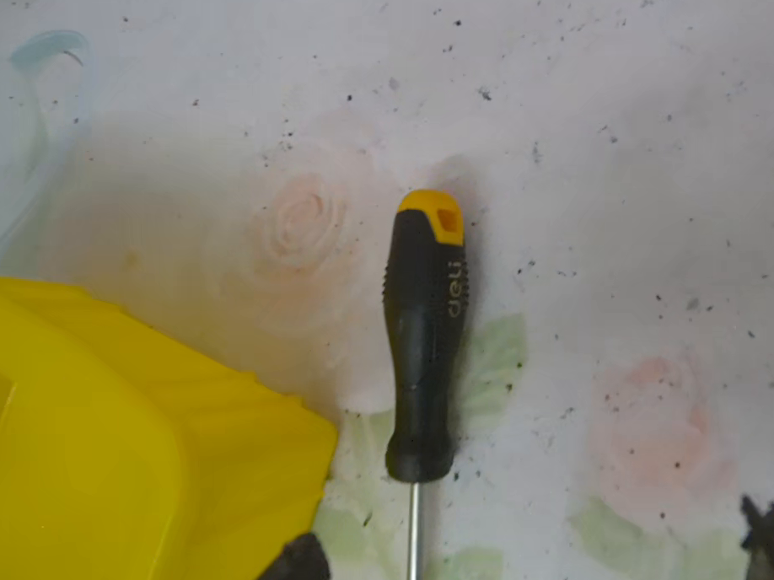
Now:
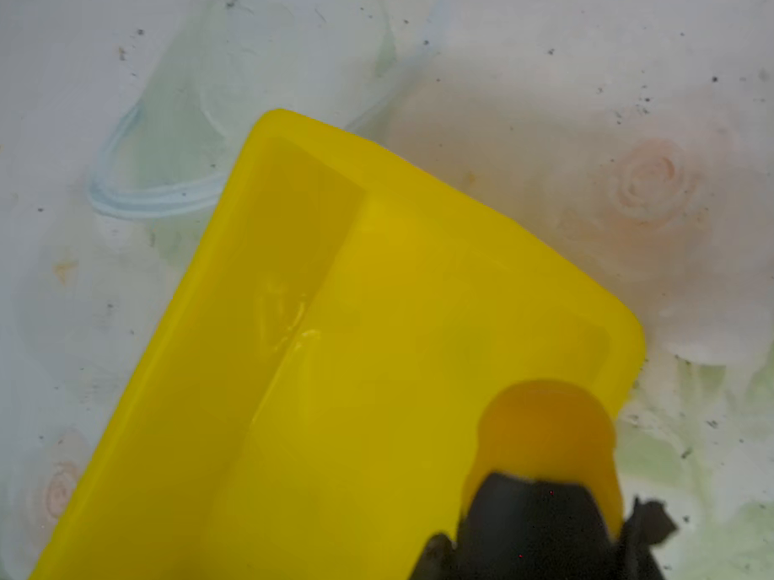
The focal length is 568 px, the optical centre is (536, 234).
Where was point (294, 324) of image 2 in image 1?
out of view
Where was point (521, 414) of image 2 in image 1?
moved
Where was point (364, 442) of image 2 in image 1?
out of view
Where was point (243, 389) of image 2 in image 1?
out of view
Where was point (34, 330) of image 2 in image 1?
out of view
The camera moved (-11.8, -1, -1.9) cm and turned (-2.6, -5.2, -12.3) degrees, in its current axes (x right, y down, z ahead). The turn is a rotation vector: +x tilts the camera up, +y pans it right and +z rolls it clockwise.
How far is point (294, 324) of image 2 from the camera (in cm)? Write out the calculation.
In image 1: out of view, so can't triangulate
Depth ≈ 28.2 cm
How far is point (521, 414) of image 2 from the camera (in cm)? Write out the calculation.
In image 1: it moved, so can't triangulate
Depth ≈ 8.6 cm
